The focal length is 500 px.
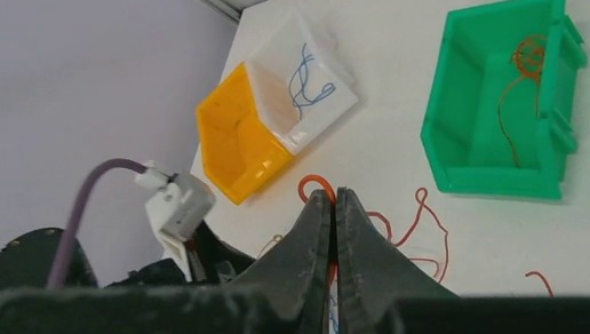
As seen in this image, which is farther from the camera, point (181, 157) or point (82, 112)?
point (181, 157)

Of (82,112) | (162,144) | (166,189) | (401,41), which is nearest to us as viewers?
(166,189)

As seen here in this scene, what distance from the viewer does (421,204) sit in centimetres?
53.5

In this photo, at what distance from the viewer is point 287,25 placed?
71.9 cm

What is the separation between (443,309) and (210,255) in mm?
434

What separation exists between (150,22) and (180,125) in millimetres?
197

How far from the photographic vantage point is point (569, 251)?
0.410 m

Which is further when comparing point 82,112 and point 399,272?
point 82,112

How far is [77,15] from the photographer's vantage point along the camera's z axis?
839 mm

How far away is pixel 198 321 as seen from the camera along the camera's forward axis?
3.3cm

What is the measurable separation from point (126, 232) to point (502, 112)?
665mm

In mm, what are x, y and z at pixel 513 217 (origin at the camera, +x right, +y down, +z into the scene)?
(208, 48, 454)

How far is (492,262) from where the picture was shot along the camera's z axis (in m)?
0.456

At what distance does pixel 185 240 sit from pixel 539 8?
14.56 inches

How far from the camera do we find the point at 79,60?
84.3 cm

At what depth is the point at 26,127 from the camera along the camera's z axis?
0.792 m

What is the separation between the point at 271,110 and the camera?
68.7 centimetres

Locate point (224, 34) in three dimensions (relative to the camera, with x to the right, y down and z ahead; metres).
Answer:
(-0.145, -0.275, 1.028)

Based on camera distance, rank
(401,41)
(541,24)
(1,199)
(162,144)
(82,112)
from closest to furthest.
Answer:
1. (541,24)
2. (401,41)
3. (1,199)
4. (82,112)
5. (162,144)

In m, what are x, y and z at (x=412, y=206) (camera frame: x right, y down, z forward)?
(0.131, 0.043, 0.542)

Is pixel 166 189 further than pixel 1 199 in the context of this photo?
No

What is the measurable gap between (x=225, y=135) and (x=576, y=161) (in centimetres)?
52.6

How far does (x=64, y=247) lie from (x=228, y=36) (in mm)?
758
